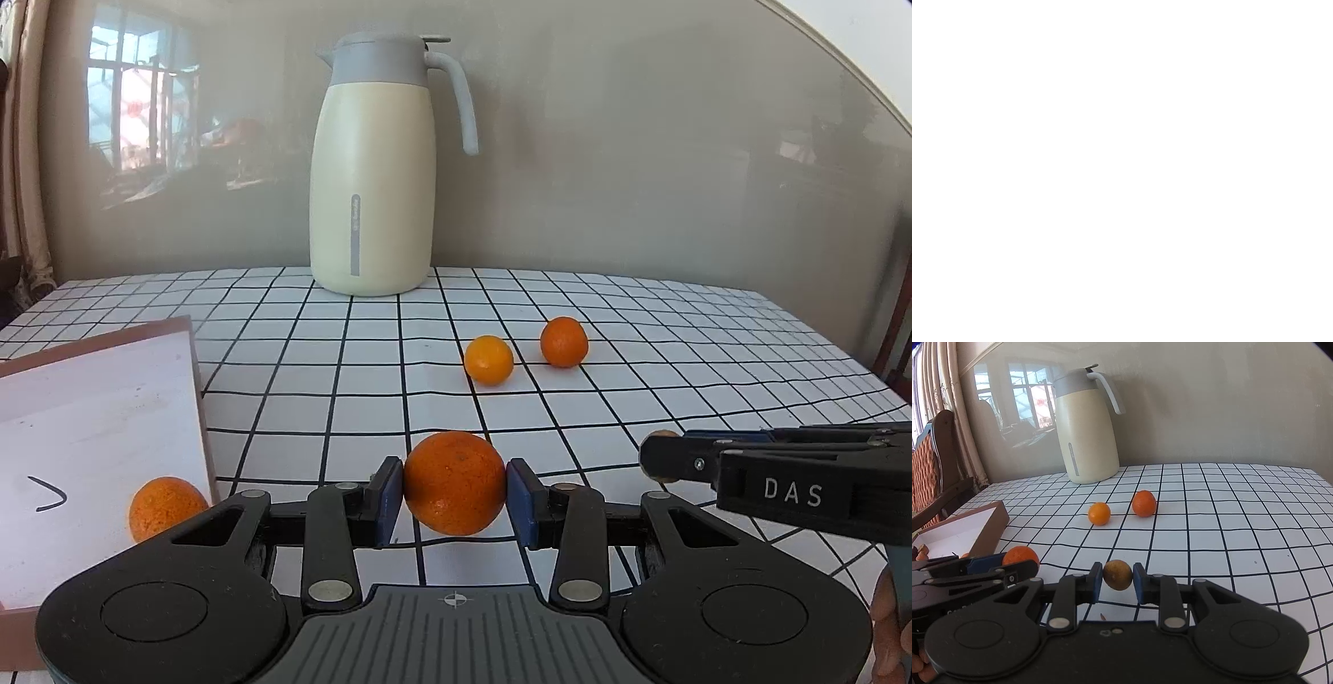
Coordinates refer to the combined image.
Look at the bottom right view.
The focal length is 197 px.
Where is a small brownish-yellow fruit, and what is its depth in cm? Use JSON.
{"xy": [1117, 575], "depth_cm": 12.6}
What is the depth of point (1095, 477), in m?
0.431
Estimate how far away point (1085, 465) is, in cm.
41.4
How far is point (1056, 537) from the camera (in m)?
0.285
